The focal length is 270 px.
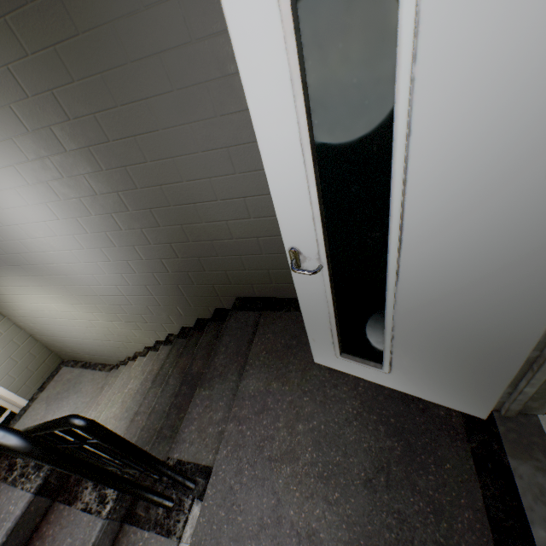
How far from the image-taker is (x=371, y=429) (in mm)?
1553

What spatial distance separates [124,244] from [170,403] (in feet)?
4.70

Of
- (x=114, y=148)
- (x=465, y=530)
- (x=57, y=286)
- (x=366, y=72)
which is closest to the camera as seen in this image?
(x=366, y=72)

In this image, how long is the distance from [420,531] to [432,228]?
4.41ft

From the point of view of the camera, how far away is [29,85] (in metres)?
1.66

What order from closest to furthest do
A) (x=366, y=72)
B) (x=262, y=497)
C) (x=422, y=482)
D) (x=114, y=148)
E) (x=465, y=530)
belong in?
1. (x=366, y=72)
2. (x=465, y=530)
3. (x=422, y=482)
4. (x=262, y=497)
5. (x=114, y=148)

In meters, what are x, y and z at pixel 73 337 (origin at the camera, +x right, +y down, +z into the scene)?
(-3.11, 1.01, 4.26)

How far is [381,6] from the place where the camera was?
2.05 feet

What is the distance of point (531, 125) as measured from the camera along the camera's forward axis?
2.05 ft

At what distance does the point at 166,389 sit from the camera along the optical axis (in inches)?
97.1

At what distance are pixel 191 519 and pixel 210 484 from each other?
0.17 meters

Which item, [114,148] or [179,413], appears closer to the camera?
[114,148]

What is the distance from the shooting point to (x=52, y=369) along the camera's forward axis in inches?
193

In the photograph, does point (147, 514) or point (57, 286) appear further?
point (57, 286)

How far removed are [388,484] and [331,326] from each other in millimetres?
812

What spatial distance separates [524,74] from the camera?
58 cm

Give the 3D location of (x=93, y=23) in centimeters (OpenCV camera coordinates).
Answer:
(-90, -125, 137)

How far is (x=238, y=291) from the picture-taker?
101 inches

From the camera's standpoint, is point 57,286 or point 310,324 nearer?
point 310,324

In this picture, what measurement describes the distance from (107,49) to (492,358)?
238 cm

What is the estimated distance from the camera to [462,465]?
4.42 feet

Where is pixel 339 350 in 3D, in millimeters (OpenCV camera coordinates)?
(408, 470, 1662)

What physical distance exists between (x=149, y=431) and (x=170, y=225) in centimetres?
167
